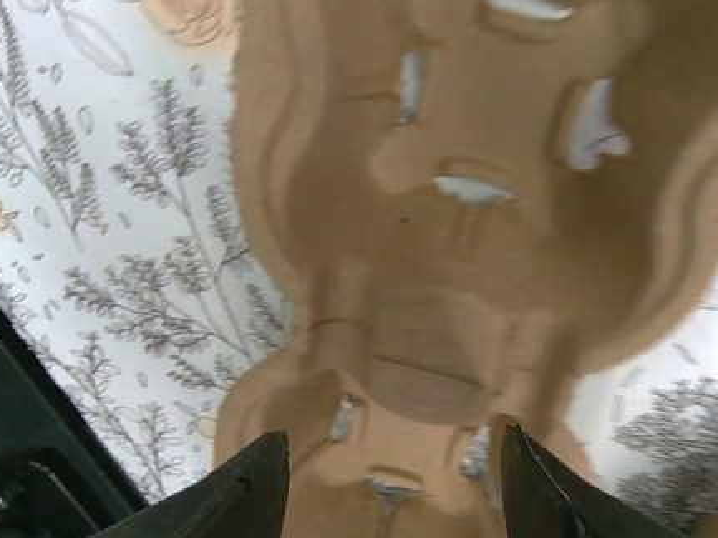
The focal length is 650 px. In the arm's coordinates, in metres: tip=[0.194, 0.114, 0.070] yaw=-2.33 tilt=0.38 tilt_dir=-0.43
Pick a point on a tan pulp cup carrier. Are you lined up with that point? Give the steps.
Tan pulp cup carrier: at (453, 317)
Spot straight below the gripper: (403, 408)
Offset right in the picture ~ 0.012 m
Offset up in the picture ~ 0.025 m
Picture right, in the arm's axes = (cos(yaw), sin(yaw)) = (cos(-2.33), sin(-2.33)) = (-0.688, -0.725)
Picture up, in the arm's axes = (-sin(yaw), cos(yaw)) = (0.725, -0.688)
Move = offset right * picture right + offset up * picture up = 0.012 * (-0.688, -0.725) + 0.025 * (0.725, -0.688) = (0.010, -0.026) m
Target = tip + move = (0.194, 0.114) + (0.010, -0.026) = (0.204, 0.088) m
Distance to move = sqrt(0.010**2 + (-0.026)**2) = 0.028 m
Lined up (within 0.02 m)? 0.028 >= 0.02, so no
